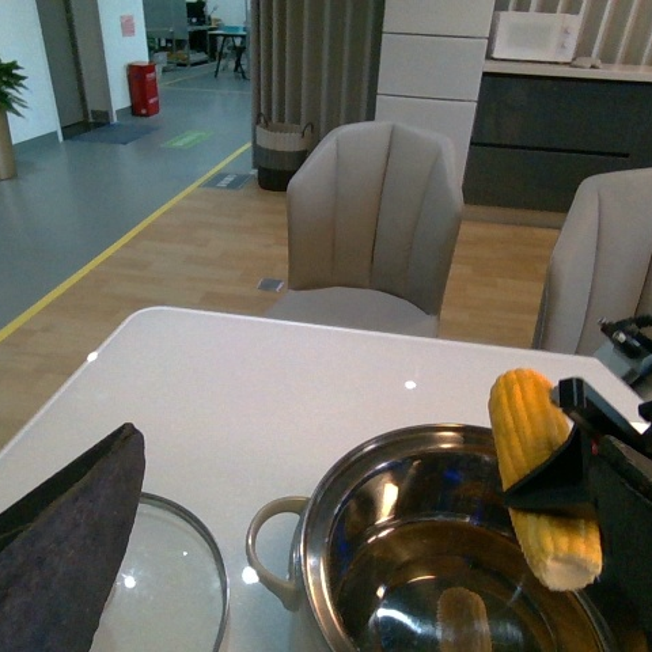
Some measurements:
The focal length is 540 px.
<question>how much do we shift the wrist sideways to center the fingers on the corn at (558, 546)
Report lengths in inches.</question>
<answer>4.5 in to the right</answer>
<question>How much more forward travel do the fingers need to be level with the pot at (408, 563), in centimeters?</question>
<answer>about 20.5 cm</answer>
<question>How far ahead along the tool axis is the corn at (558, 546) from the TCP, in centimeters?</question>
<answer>about 10.4 cm</answer>
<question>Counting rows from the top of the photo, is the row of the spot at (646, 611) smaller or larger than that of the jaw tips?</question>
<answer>larger</answer>
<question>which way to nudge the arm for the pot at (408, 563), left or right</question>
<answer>right</answer>
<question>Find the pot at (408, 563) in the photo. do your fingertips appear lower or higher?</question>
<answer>higher</answer>
